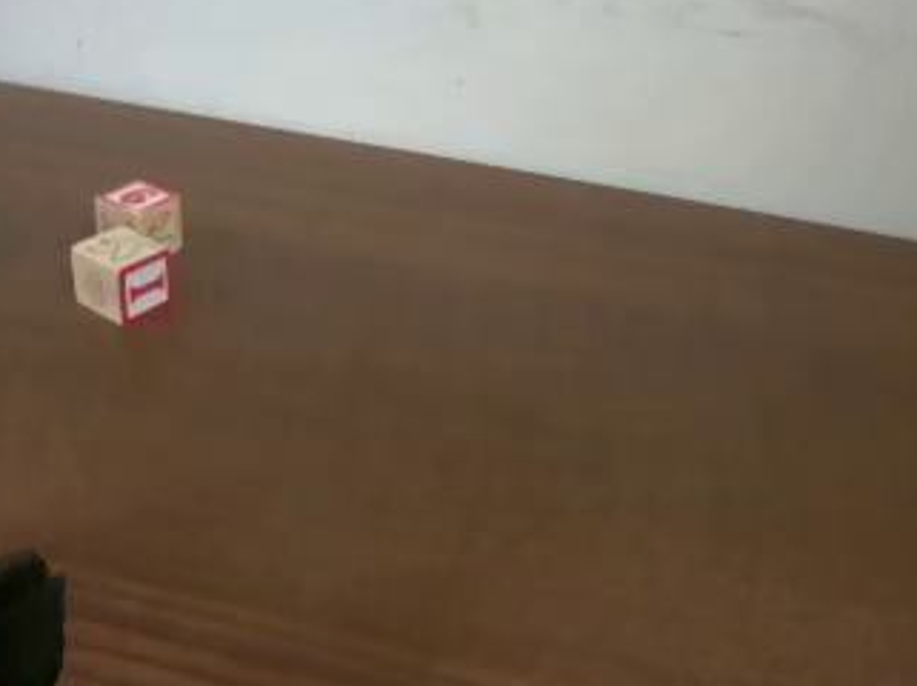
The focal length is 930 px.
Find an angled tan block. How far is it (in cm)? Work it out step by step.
Position in the image: (121, 258)
Edges: (121, 227), (121, 324)
Apparent span = 324 - 227 = 97 px
Actual span ~ 4.5 cm
Distance = focal length * actual span / apparent span = 930 * 4.5 / 97 = 43.1 cm
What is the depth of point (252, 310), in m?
0.444
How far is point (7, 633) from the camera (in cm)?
8.5
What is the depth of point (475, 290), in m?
0.489
